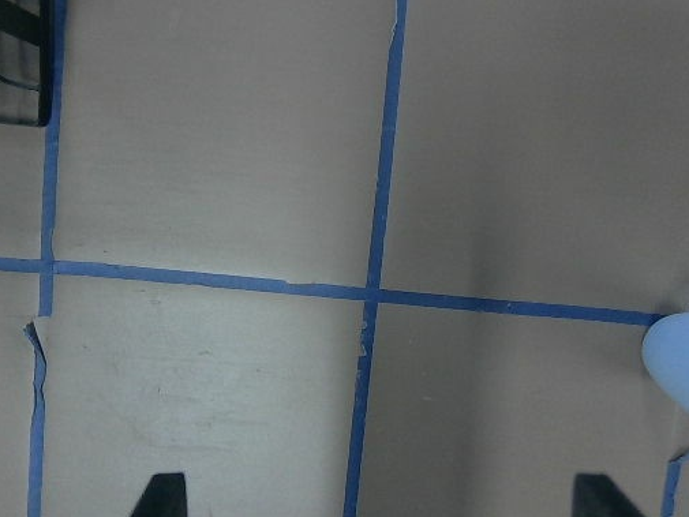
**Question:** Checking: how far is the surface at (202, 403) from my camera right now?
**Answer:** Around 475mm

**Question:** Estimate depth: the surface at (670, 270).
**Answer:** Around 474mm

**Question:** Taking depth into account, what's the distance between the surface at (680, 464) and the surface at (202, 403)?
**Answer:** Around 366mm

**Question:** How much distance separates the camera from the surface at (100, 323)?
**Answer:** Around 468mm

